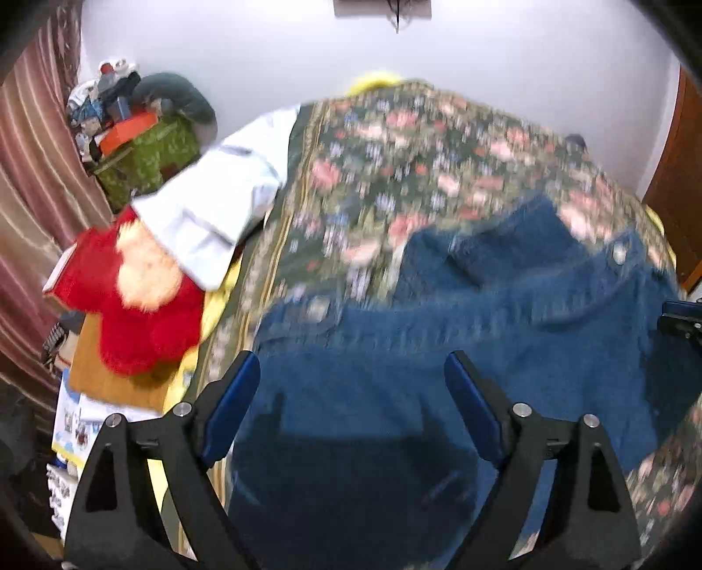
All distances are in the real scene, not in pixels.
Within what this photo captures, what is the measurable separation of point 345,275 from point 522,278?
0.171 m

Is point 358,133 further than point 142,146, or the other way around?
point 142,146

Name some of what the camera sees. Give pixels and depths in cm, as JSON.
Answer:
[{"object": "floral bedspread", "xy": [394, 166], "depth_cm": 39.0}, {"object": "blue denim jacket", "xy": [438, 351], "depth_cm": 19.7}]

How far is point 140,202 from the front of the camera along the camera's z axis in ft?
0.983

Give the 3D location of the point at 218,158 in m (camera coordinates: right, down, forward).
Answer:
(-0.265, -0.247, 0.449)

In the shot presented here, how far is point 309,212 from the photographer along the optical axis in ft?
1.122

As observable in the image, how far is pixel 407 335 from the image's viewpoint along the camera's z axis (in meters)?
0.206

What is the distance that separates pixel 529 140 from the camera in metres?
0.432

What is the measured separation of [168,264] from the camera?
296mm

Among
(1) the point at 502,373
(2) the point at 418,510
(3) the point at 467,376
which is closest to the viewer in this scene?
(3) the point at 467,376

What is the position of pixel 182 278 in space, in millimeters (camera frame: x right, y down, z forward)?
(-222, -6, 303)

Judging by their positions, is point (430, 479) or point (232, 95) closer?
point (430, 479)

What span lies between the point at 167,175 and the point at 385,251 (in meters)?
1.252

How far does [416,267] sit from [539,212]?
134mm

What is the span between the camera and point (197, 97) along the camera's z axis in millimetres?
938

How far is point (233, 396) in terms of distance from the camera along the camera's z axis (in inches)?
3.21

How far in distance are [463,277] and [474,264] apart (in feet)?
0.056

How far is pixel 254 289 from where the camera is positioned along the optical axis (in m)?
0.274
